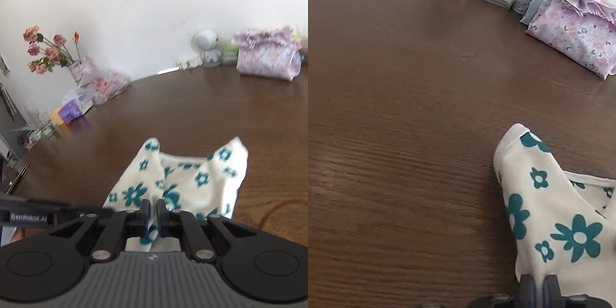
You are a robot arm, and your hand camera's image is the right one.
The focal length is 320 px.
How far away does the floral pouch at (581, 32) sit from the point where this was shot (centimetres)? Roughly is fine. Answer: 46 centimetres.
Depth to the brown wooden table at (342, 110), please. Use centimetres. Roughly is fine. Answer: Maybe 23 centimetres.
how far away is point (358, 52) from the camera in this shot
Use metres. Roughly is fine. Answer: Approximately 0.29 metres.
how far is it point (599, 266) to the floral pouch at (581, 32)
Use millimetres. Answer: Somewhere around 403 millimetres.
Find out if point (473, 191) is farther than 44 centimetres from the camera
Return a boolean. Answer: False
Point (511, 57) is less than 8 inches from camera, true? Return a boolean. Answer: False
